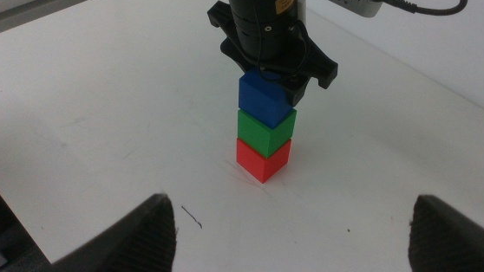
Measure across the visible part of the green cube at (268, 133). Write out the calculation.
Real span ~ 6.6 cm
Endpoints: (238, 133), (291, 133)
Span in the image = 291 - 238 = 53 px
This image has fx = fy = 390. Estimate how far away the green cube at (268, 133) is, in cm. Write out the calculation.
Depth = focal length * real span / span in the image = 390 * 6.6 / 53 = 48.6 cm
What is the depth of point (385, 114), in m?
0.614
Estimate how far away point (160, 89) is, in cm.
60.3
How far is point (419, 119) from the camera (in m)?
0.614
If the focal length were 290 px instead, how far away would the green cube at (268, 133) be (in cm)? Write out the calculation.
Depth = focal length * real span / span in the image = 290 * 6.6 / 53 = 36.1 cm
